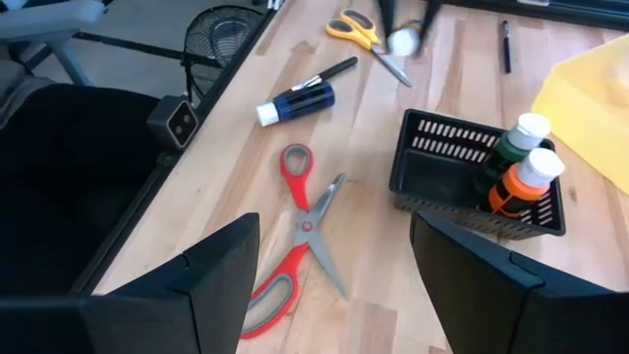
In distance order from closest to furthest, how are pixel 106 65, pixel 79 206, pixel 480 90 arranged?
pixel 480 90, pixel 79 206, pixel 106 65

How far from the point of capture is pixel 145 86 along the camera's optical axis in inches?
66.68

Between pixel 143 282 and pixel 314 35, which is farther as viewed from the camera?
pixel 314 35

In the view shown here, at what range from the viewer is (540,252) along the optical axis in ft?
1.04

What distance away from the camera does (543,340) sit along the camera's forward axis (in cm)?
5.8

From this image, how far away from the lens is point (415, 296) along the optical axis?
11.55 inches

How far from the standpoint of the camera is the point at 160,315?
0.163 feet

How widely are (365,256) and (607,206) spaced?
277mm

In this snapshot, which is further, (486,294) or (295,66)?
(295,66)

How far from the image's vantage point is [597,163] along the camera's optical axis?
369 mm

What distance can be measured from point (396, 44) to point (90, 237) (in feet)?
1.93

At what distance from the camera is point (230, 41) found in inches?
46.12

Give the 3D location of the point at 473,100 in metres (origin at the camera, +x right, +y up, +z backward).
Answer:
(0.221, 0.103, -0.437)

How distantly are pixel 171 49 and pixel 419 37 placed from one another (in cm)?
190.0

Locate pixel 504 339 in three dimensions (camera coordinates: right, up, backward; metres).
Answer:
(0.042, -0.035, -0.068)

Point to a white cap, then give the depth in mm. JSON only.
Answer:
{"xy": [267, 114], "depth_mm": 385}

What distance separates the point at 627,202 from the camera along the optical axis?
1.148 ft

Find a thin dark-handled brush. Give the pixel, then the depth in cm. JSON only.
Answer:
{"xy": [328, 72], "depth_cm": 45.2}

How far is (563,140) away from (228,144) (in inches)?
16.29
